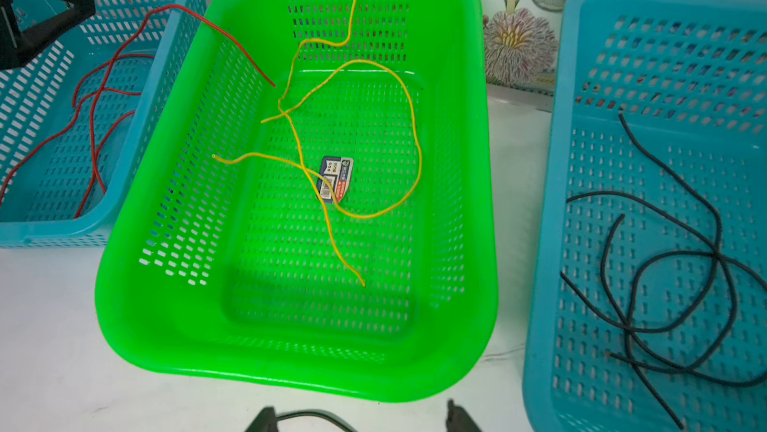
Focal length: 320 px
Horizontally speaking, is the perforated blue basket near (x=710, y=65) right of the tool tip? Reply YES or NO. YES
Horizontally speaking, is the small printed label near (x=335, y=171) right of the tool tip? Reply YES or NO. NO
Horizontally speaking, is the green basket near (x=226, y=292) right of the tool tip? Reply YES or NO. NO
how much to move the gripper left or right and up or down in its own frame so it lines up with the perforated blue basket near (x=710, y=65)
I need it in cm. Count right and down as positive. 30.9, -9.6
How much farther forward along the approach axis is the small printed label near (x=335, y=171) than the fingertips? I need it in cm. 27.6
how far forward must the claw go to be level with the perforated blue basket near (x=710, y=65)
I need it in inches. 10.3
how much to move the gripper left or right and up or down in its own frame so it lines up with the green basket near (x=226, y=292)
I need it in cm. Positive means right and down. -12.9, 8.2
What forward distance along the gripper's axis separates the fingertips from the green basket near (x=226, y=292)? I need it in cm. 19.0
